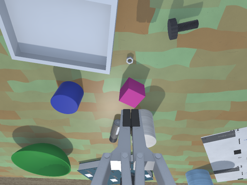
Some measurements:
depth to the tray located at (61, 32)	191 millimeters
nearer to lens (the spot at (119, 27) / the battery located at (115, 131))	the spot at (119, 27)
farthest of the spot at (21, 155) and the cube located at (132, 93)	the spot at (21, 155)
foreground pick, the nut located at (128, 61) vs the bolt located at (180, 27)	the bolt
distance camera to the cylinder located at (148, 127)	247 millimeters
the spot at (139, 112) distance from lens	163 millimeters
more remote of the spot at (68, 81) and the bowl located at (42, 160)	the bowl located at (42, 160)
